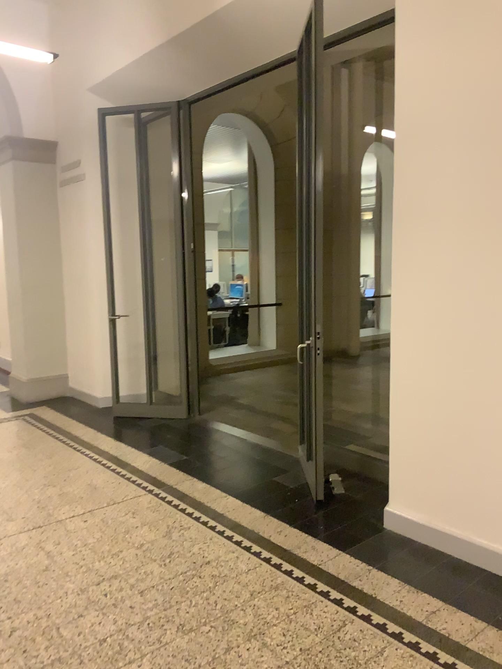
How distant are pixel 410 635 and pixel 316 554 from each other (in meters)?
0.73

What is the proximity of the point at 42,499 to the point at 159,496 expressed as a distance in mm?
783

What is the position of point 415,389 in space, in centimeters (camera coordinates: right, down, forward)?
(92, 34, 307)

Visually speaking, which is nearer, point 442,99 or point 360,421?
point 442,99

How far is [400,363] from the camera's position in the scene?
3.13m

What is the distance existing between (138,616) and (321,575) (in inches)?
35.2

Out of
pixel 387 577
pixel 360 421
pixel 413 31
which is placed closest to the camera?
pixel 387 577

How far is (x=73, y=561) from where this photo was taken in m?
2.90

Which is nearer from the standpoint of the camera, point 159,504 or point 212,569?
point 212,569

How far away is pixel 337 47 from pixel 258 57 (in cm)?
66

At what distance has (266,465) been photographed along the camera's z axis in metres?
4.23

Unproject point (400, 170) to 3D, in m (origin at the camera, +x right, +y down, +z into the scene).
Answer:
(0.82, -0.86, 3.03)

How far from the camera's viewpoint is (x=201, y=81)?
189 inches

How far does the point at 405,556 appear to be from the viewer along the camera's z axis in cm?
288

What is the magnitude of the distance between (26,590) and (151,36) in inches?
168

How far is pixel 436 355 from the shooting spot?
2938mm

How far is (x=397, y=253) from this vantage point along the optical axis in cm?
308

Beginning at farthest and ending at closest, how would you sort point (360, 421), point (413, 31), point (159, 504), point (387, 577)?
point (360, 421) → point (159, 504) → point (413, 31) → point (387, 577)

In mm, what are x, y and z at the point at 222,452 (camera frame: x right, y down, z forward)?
(-226, 1023, 4551)

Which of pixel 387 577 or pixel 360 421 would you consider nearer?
pixel 387 577

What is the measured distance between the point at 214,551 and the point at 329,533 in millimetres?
664

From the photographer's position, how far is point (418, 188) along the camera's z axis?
9.65 feet

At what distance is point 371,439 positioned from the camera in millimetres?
4379
